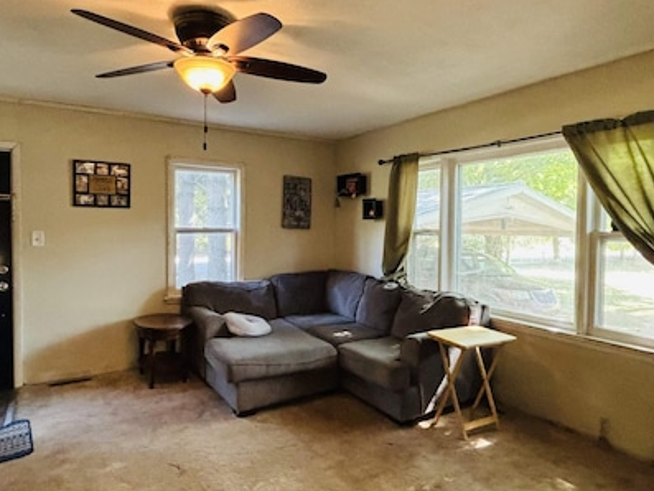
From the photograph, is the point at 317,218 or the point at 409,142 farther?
the point at 317,218

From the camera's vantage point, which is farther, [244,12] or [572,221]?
[572,221]

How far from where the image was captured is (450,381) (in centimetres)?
304

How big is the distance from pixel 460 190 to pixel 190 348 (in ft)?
9.57

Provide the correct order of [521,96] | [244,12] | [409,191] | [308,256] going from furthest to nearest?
[308,256] > [409,191] > [521,96] > [244,12]

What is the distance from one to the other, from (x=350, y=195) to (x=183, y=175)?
1.81 metres

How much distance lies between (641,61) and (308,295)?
344 cm

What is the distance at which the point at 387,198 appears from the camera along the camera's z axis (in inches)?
176

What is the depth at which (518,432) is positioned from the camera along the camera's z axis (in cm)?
305

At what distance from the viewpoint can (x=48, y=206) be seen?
3.80m

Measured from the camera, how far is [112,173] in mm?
4061

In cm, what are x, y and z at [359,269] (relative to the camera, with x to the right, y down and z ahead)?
(37, 26, 499)

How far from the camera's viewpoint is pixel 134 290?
166 inches

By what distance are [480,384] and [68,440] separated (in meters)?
2.97

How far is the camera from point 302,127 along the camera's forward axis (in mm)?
4640

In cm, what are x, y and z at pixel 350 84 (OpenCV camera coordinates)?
(17, -119, 323)

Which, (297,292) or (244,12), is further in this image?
(297,292)

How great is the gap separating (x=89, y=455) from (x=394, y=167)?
335 centimetres

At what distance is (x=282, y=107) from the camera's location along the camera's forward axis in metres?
3.84

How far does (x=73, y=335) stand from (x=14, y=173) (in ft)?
4.87

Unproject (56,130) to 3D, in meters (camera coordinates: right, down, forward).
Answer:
(-2.37, -1.01, 3.80)

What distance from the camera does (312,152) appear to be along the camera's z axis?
17.0 feet

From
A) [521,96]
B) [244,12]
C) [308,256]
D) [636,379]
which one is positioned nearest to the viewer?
[244,12]
